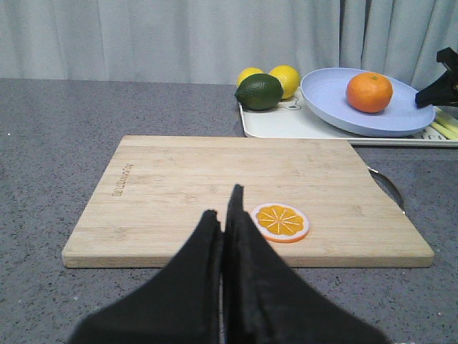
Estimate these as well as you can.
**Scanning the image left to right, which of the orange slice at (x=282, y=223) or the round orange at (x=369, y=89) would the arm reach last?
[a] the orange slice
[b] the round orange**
b

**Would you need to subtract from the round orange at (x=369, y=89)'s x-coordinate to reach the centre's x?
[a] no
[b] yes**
b

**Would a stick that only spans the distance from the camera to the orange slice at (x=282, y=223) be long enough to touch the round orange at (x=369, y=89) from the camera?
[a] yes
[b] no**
b

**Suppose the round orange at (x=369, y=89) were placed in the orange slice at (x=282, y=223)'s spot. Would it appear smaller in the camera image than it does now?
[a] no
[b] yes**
a

